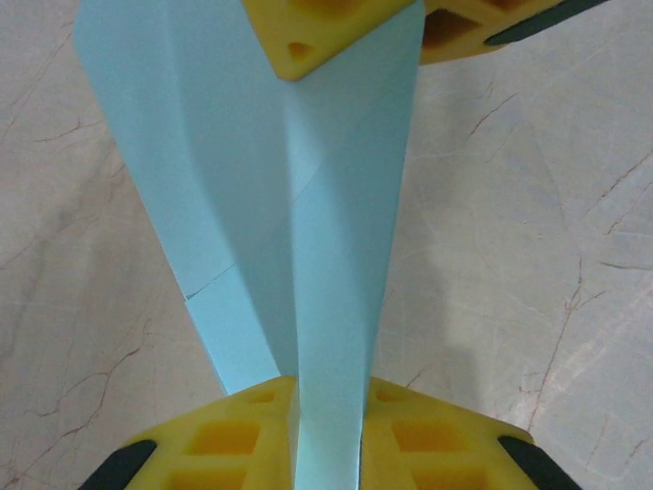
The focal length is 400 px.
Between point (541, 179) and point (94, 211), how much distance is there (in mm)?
135

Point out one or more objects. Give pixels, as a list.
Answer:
- paper plane (307, 204)

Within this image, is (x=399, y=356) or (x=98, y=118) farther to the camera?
(x=98, y=118)

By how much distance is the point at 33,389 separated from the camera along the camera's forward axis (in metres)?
0.120

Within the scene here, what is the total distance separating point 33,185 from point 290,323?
0.100 meters

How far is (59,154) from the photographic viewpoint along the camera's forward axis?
13.1 centimetres

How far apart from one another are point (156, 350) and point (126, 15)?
107 mm

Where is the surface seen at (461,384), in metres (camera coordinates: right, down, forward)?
(0.038, 0.037, 0.106)

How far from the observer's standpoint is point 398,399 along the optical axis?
0.077 m

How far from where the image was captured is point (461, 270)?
0.111 metres

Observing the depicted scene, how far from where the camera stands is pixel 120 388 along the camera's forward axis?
0.117m

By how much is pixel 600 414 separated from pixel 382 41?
10.5 cm

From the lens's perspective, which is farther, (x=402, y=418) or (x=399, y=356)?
(x=399, y=356)

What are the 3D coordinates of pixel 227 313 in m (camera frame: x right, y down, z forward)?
(-0.026, 0.019, 0.113)

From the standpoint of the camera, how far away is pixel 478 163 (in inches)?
4.50

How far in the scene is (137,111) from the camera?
126mm

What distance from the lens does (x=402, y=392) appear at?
0.264 feet
